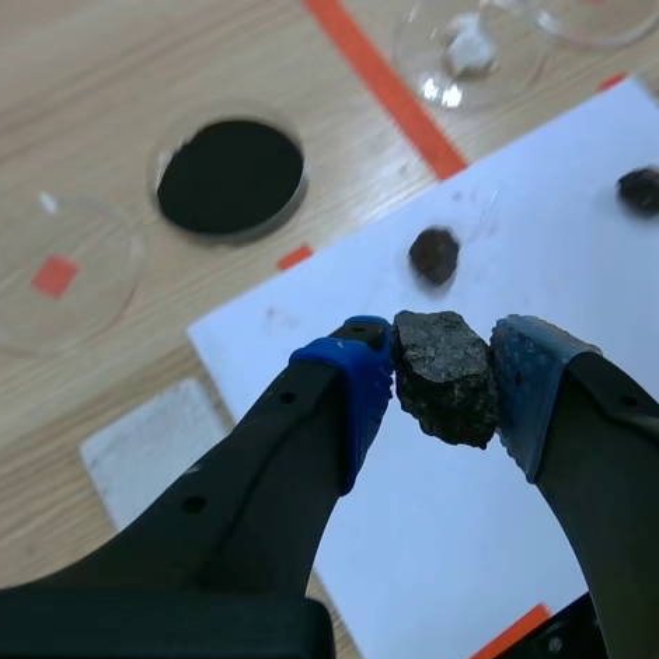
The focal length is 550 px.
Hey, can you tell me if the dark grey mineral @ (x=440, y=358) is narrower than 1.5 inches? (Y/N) Y
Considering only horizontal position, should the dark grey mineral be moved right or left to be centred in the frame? left
